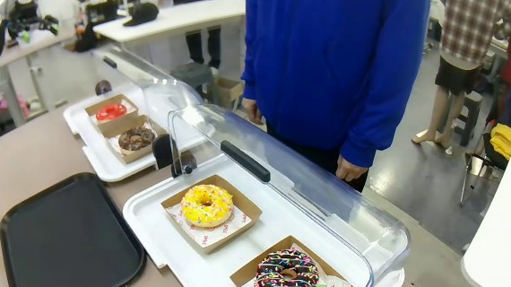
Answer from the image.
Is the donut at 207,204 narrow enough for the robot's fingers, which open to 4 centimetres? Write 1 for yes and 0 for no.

0

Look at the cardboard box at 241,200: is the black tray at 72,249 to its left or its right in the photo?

Left.

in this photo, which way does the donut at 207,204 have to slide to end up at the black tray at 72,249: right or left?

Left.

